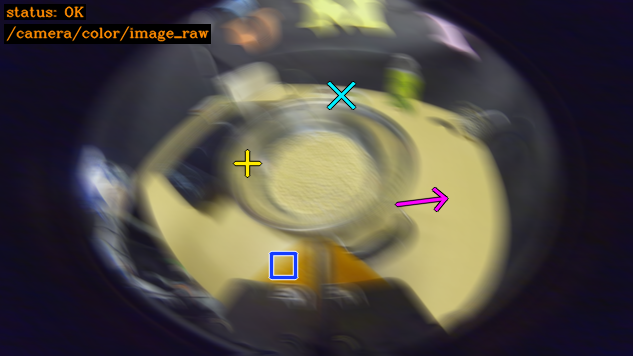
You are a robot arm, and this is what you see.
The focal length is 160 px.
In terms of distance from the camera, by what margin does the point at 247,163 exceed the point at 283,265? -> 13.6 cm
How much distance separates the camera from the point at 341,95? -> 46.0 cm
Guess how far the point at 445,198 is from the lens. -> 20.9 cm
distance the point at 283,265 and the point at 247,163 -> 19.2 cm
